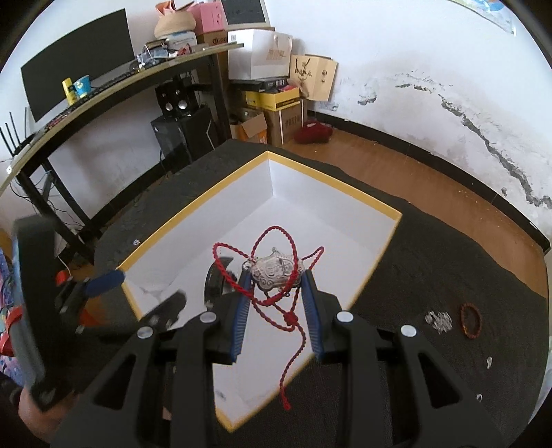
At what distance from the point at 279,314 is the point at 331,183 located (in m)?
0.203

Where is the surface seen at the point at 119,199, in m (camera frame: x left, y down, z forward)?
(1.045, -0.176, 1.104)

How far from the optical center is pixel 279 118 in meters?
1.236

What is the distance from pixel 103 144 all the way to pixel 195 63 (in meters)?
0.751

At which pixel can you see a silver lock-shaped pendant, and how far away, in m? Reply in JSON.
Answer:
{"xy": [276, 272], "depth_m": 0.119}

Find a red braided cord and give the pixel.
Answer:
[293, 303]

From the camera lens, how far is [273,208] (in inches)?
16.08

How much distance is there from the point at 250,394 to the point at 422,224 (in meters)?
0.428

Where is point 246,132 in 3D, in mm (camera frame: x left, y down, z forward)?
(178, -534, 1113)

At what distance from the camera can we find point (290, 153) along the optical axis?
559 millimetres

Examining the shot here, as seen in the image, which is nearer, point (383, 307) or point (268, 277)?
point (268, 277)

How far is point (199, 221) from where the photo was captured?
312 millimetres

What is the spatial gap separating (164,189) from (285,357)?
471 mm

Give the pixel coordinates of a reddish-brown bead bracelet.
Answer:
(471, 320)

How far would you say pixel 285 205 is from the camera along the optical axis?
410 millimetres

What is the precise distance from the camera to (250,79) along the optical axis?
1025 millimetres

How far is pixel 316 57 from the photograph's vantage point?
105.5 cm

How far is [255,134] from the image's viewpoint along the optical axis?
115.8 cm

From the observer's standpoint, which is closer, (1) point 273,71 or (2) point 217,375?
(2) point 217,375

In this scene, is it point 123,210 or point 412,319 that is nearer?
point 412,319

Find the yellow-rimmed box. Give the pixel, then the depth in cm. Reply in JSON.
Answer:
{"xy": [339, 253], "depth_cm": 33.5}
